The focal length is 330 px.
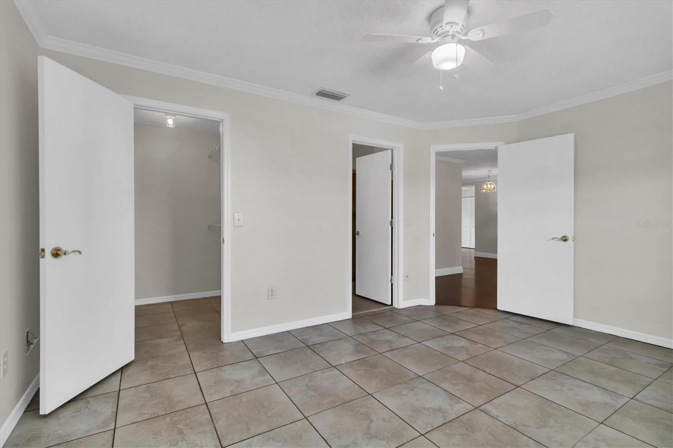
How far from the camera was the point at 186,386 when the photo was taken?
226 cm

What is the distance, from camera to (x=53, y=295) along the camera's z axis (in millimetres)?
1909

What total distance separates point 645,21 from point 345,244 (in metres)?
2.94

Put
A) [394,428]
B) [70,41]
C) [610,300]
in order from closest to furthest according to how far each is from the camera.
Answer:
[394,428], [70,41], [610,300]

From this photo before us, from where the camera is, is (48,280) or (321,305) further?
(321,305)

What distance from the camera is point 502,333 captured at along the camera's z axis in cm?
334

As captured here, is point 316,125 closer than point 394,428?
No

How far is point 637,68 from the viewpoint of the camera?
9.15ft

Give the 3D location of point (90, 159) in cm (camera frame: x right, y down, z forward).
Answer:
(-160, -42, 216)

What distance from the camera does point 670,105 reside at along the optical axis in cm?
291

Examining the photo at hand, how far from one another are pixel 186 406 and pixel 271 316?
52.2 inches

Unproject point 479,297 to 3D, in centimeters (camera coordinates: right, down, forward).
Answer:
(208, 107, 486)

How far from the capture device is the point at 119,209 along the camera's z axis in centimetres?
243

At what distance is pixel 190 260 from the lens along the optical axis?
466 cm

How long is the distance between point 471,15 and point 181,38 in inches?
77.0

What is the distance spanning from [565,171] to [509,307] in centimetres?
167

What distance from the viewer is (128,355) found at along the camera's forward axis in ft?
8.23

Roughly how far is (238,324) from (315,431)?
156 cm

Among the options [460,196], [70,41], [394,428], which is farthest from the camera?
[460,196]

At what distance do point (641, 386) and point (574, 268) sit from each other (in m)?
1.48

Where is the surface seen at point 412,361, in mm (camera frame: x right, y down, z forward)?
(610, 1100, 2660)

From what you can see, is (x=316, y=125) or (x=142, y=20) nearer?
(x=142, y=20)

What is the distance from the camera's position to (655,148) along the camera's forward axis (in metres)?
3.00
